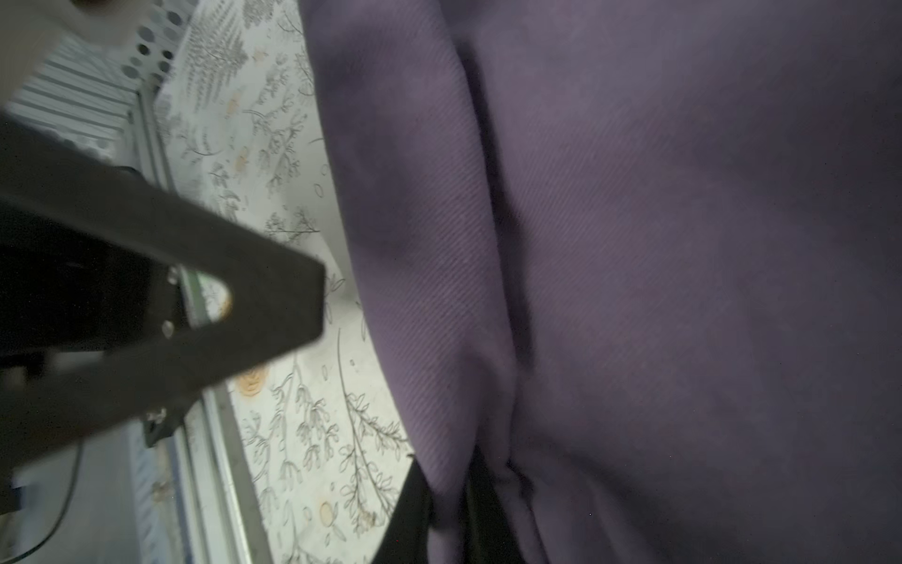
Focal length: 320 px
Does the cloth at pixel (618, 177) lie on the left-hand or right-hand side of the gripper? It's right for the cloth at pixel (618, 177).
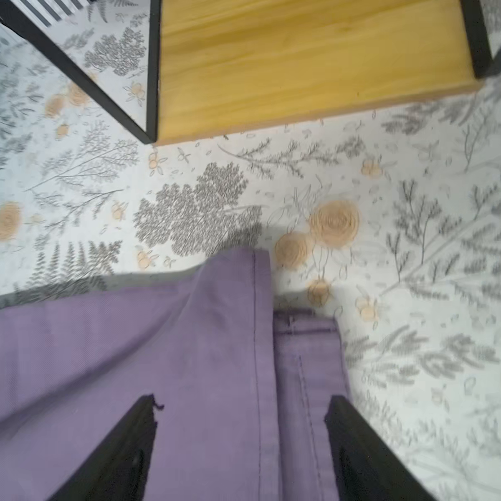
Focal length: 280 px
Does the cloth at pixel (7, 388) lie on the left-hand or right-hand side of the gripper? It's left for the cloth at pixel (7, 388).
